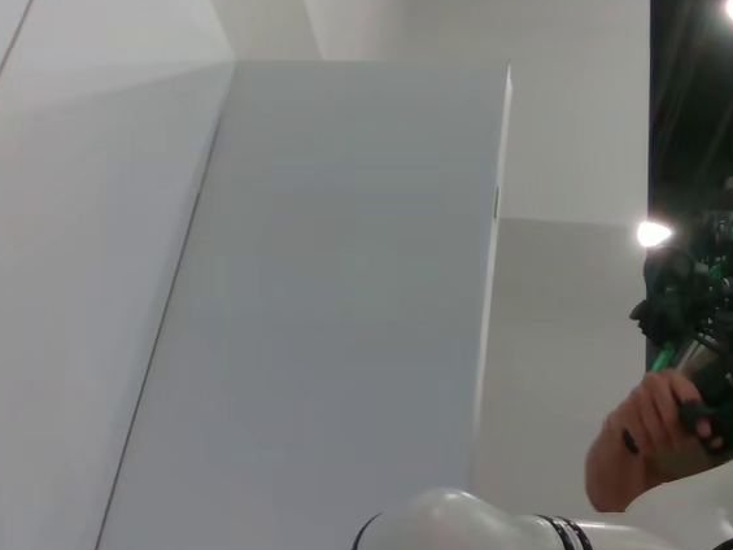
Operator: Estimate how far from the lens the point at (506, 22) is. Report lengths in m.
Robot: 2.380 m
Operator: Figure out the depth difference between the point at (222, 18) and the closer point at (72, 195)
Report lengths in m.
Robot: 0.422 m
Operator: What's the depth to the point at (178, 228)? Report lengths in m.
Robot: 0.949 m
